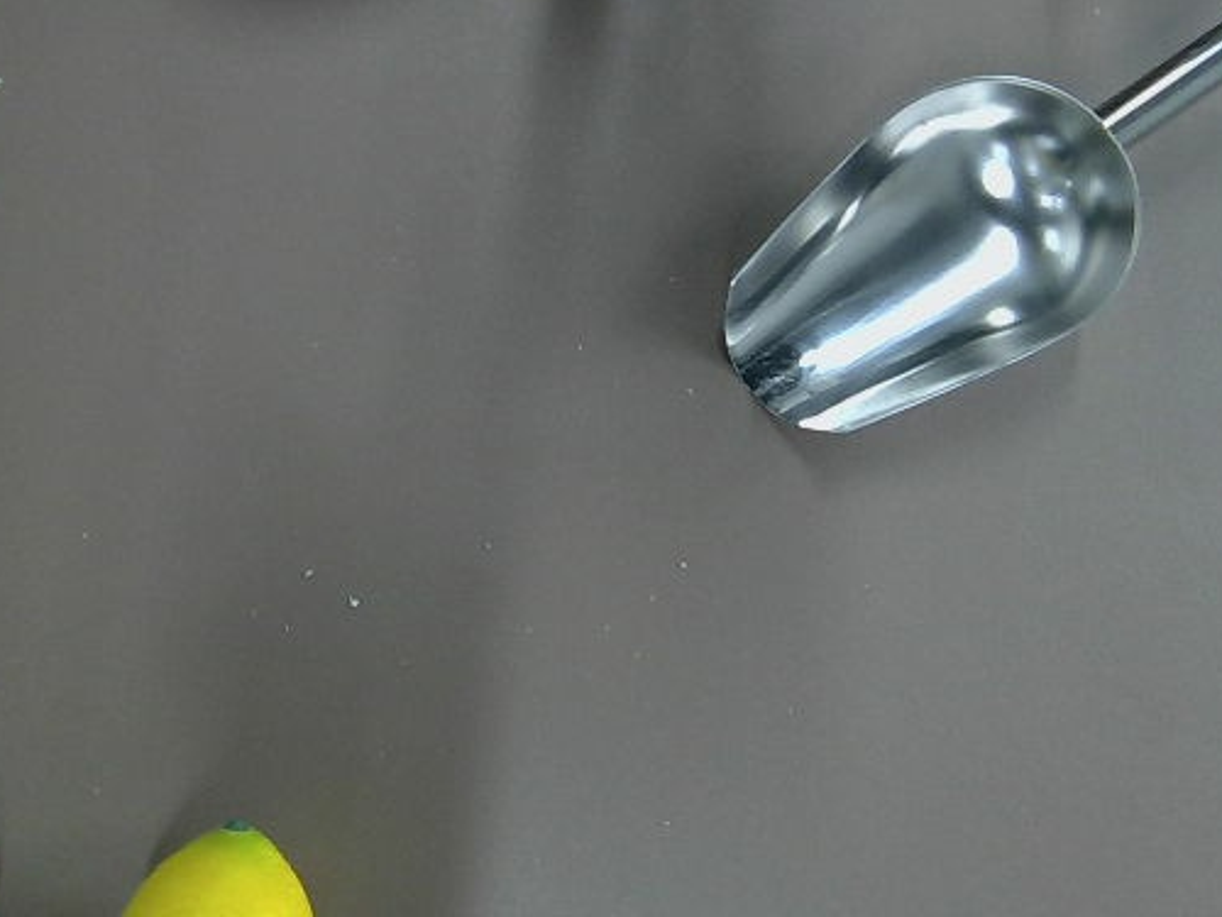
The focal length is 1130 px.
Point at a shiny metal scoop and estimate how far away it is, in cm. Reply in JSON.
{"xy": [944, 267], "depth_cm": 40.2}
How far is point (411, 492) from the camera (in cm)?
41.0
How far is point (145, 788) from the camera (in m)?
0.390
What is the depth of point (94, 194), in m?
0.434
